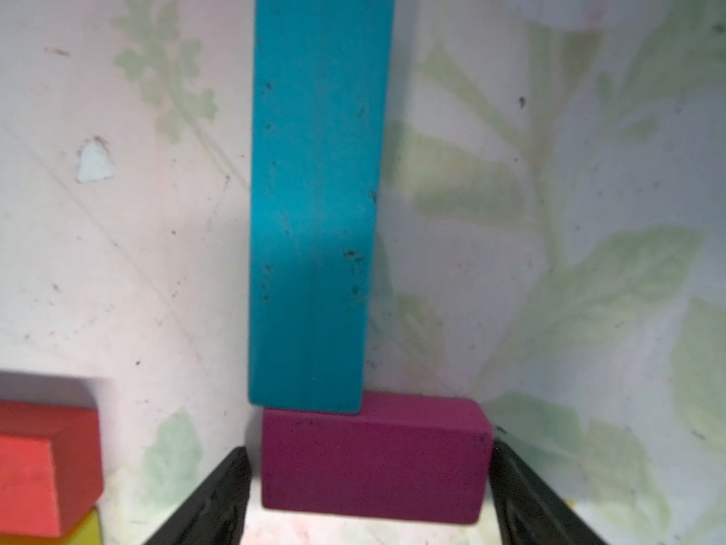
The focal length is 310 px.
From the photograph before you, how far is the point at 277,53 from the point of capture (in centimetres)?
6.6

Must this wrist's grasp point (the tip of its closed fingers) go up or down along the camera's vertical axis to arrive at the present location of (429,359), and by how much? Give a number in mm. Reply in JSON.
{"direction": "up", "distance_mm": 29}

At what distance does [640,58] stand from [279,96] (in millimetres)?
90

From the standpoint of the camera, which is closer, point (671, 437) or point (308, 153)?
point (308, 153)

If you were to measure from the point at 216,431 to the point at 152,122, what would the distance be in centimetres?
8.5

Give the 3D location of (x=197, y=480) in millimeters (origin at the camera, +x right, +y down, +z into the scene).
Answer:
(-54, 63, 96)

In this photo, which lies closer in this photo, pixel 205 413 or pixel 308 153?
pixel 308 153

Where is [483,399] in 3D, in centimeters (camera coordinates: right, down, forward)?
(3.6, 3.6, 9.1)

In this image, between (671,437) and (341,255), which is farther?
(671,437)

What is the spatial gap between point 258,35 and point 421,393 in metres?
0.094

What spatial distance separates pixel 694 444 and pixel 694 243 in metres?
0.058

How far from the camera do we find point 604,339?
8.9cm

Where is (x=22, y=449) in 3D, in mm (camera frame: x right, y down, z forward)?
(-91, 44, 79)

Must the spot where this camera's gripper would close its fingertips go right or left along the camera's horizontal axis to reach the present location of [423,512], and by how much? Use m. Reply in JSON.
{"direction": "right", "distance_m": 0.017}

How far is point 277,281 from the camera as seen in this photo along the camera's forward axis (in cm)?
7.3

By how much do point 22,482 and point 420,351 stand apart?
114 mm

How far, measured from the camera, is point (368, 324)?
0.291 ft

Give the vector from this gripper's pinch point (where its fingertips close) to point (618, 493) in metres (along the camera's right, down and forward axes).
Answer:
(0.081, 0.012, 0.001)

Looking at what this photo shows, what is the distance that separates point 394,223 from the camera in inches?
3.33

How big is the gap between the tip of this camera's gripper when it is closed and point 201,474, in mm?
52

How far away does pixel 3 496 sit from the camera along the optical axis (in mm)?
80

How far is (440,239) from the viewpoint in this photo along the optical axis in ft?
0.279

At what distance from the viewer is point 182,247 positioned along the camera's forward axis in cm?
8.6

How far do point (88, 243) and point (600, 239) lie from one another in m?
0.143

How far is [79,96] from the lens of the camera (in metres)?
0.080
